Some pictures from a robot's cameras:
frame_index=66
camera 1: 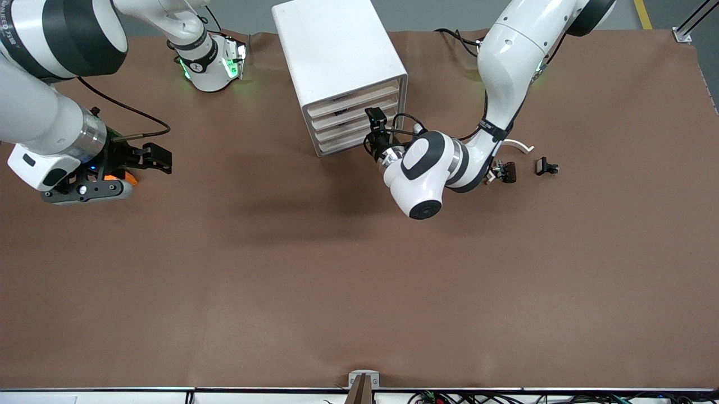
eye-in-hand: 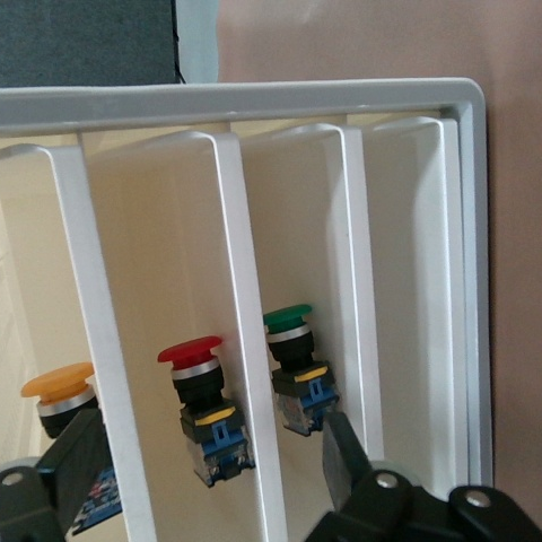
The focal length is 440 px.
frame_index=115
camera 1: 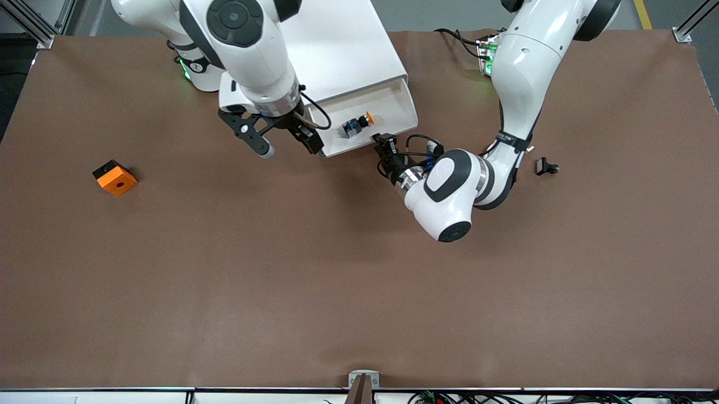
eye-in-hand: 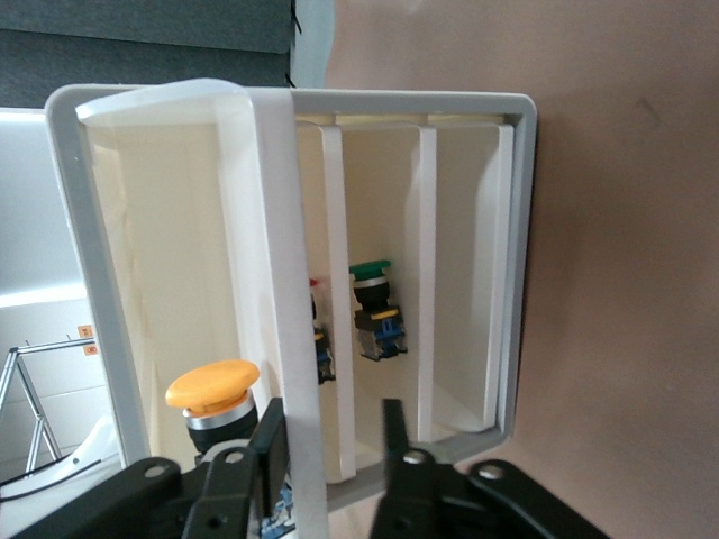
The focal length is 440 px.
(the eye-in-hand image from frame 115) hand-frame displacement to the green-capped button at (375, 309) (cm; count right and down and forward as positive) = 2.0, -1.7, 19.1
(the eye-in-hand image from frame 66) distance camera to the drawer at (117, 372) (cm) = 17.5
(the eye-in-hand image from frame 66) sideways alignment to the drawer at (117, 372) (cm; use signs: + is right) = -3.8
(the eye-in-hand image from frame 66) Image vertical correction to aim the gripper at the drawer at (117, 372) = up
